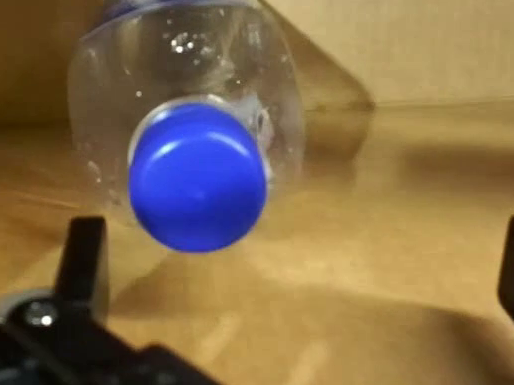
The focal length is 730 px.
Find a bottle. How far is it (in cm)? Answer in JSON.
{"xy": [187, 112], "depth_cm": 15.7}
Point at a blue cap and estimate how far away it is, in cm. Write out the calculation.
Position in the image: (195, 177)
Edge pixels: (198, 103), (198, 251)
Size in pixels = 251 - 103 = 148 px
True size ~ 3.2 cm
Depth = focal length * true size / size in pixels = 730 * 3.2 / 148 = 15.8 cm
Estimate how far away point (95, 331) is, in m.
0.111
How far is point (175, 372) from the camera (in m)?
0.094
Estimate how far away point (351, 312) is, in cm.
17.2
